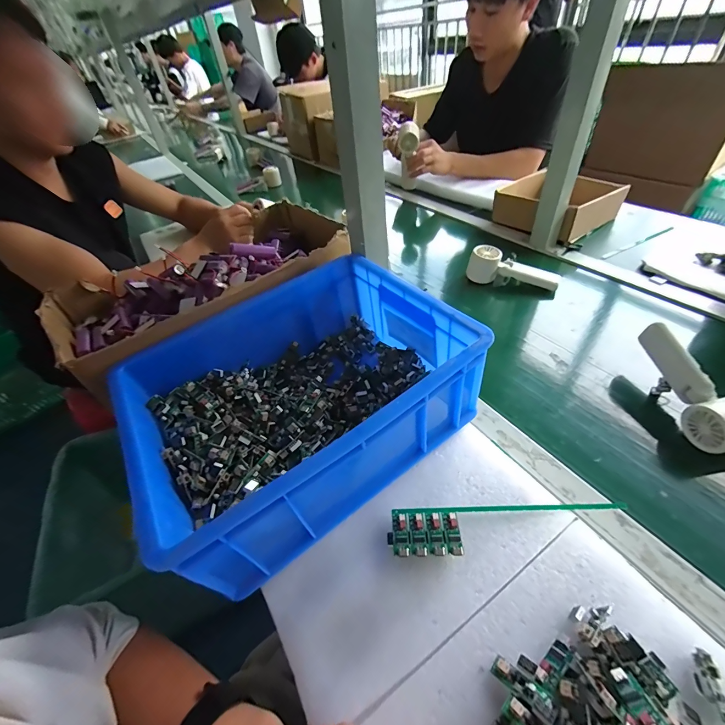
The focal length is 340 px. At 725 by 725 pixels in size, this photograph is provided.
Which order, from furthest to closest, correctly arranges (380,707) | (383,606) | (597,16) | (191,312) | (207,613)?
(207,613) > (597,16) > (191,312) > (383,606) > (380,707)

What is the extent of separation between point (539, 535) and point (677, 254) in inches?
26.60

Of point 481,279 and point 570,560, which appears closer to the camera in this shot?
point 570,560

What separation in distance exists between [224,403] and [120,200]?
2.721 feet

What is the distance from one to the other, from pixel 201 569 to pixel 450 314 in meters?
0.316

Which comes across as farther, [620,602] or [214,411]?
[214,411]

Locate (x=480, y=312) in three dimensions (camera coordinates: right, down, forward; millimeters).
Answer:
(252, -107, 723)

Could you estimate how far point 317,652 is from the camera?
280 mm

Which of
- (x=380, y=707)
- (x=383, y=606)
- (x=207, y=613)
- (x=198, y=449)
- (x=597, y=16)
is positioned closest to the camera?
(x=380, y=707)

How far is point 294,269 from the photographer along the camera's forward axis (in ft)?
1.544

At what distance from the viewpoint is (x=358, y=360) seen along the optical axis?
1.623ft

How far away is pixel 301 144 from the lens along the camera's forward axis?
59.69 inches

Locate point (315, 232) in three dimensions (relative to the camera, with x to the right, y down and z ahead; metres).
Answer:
(-0.094, -0.262, 0.681)

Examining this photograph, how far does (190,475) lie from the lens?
0.328 m

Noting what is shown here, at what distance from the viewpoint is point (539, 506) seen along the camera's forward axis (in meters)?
0.326

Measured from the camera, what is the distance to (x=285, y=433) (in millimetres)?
378

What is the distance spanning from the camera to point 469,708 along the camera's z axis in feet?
0.788

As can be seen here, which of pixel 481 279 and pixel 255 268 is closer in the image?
pixel 255 268

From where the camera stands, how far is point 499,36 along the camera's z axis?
0.871 m

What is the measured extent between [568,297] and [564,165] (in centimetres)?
25.1

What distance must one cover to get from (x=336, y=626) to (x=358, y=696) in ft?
0.153

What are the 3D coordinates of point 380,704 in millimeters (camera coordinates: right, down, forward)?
(14, 251, 249)

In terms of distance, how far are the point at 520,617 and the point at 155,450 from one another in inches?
14.05
